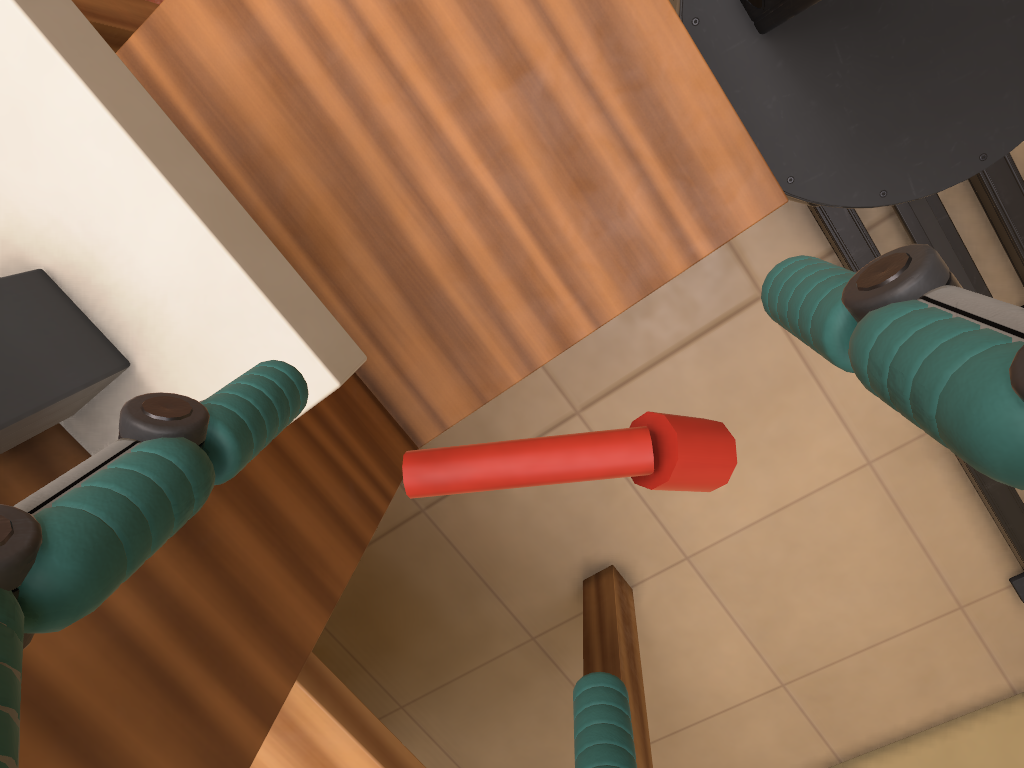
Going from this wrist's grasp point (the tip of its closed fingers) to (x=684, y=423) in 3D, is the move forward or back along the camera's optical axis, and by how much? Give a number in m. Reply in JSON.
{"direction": "forward", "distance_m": 0.046}

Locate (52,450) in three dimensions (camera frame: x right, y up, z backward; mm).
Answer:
(-233, -34, -327)

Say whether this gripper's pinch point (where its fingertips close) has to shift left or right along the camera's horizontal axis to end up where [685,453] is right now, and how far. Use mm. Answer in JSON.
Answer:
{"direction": "right", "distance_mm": 45}

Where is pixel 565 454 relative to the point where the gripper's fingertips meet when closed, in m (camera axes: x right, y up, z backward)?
(0.007, 0.000, -0.043)

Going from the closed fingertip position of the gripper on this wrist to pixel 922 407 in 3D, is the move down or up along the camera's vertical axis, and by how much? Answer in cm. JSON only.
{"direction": "up", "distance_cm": 2.0}

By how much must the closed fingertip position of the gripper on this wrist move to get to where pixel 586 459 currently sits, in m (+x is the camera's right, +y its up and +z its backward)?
(0.014, -0.001, -0.042)

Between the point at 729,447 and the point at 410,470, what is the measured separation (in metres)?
0.107

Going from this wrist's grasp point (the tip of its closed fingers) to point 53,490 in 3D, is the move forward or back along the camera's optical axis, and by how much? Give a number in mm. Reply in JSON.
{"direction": "back", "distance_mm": 67}

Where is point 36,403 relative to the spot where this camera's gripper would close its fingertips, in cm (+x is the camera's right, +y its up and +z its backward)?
(-20.7, 1.5, -10.1)

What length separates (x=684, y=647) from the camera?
1.285 m

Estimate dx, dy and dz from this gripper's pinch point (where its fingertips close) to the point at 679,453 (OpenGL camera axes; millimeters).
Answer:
(42, 1, -38)

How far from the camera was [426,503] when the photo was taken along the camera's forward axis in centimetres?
122.9

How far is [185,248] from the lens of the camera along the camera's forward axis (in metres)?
0.298

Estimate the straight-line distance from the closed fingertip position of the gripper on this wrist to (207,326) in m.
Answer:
0.220

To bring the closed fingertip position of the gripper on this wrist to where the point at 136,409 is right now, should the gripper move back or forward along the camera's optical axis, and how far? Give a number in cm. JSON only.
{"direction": "back", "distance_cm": 4.7}

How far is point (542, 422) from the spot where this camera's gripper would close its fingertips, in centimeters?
98.3

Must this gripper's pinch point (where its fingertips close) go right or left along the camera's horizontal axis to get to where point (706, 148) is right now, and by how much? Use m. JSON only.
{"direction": "right", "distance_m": 0.150}

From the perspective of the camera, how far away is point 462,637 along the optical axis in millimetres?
1333
